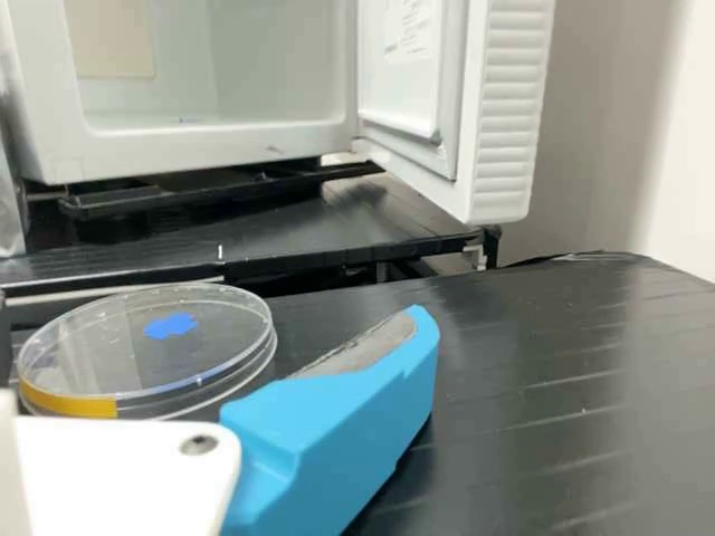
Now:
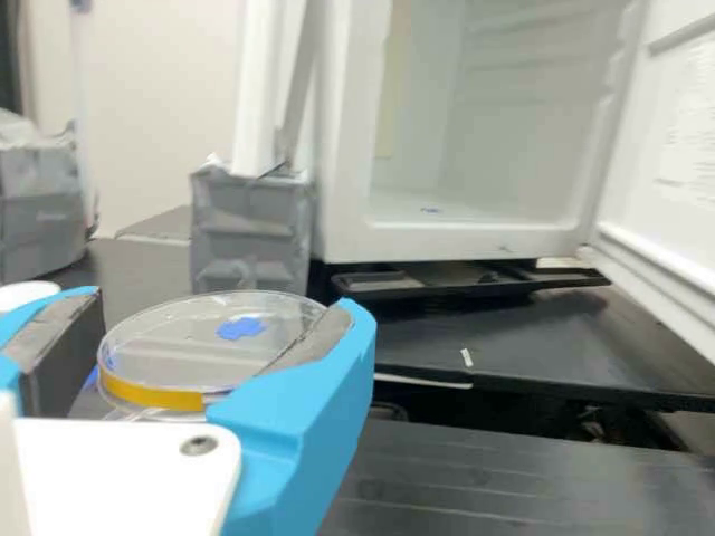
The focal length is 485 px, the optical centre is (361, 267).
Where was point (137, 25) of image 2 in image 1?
out of view
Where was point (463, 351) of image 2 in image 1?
[219, 246]
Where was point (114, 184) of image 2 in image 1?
out of view
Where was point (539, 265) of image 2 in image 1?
[319, 164]
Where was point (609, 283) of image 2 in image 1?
[382, 170]
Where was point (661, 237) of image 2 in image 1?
[395, 103]
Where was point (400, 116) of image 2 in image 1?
[151, 29]
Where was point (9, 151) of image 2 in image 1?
out of view
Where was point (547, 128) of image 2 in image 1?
[299, 22]
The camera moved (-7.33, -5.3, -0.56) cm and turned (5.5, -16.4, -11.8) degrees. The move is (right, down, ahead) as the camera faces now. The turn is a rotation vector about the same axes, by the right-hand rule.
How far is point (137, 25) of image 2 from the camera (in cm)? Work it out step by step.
Same point in image 1: out of view, so can't triangulate
Depth by eye ≈ 124.5 cm
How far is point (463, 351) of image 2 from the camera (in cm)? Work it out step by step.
Same point in image 1: (219, 246)
Lens distortion: small
Without the rotation = (219, 246) rotated by (-5.5, 16.4, 11.8) degrees = (363, 279)
Parallax in x = 363 - 463 = -100 px
Pixels from centre = 363 - 361 = 2 px
Depth = (focal length · move right - pixels from centre · move ahead) / parallax = (485 · (-7.33) - 2 · (-0.56)) / (-100) = (-3555.05 - (-1.12)) / (-100) = -3553.93 / (-100) = 35.5 cm
